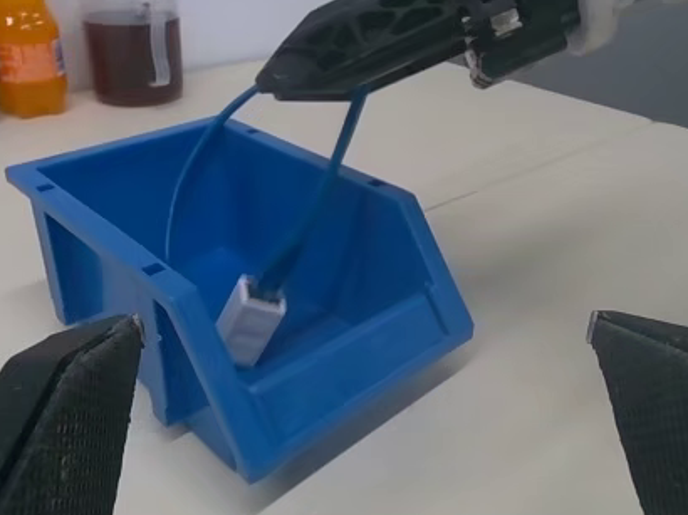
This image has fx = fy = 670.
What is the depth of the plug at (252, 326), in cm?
29.9
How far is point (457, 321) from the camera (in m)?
0.294
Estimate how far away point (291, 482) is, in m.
0.276
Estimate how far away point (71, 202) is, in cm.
29.2
